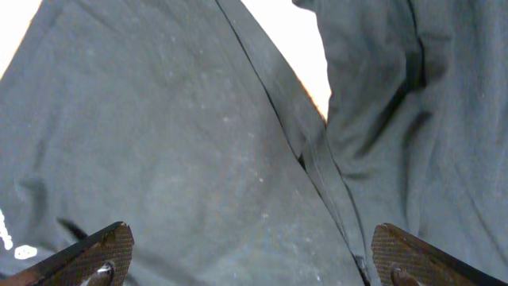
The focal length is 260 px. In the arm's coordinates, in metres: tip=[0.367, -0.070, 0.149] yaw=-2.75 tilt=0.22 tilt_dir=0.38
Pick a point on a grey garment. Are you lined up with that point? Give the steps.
Grey garment: at (148, 143)
Where the gripper would land: (290, 111)
Gap right in the picture ≈ -0.154 m
Gap up in the picture ≈ -0.050 m
Picture right, in the arm's axes = (cos(yaw), sin(yaw)) = (cos(-2.75), sin(-2.75)) = (-0.924, -0.382)
Picture up, in the arm's axes = (-sin(yaw), cos(yaw)) = (0.382, -0.924)
Move = gap right × picture right + gap up × picture up = -0.154 × (-0.924, -0.382) + (-0.050) × (0.382, -0.924) = (0.123, 0.105) m
Goal = tip + move = (0.367, -0.070) + (0.123, 0.105) = (0.490, 0.035) m
Length of the move = √(0.123² + 0.105²) = 0.162 m
Lined up (within 0.02 m)? 0.162 ≥ 0.02, so no
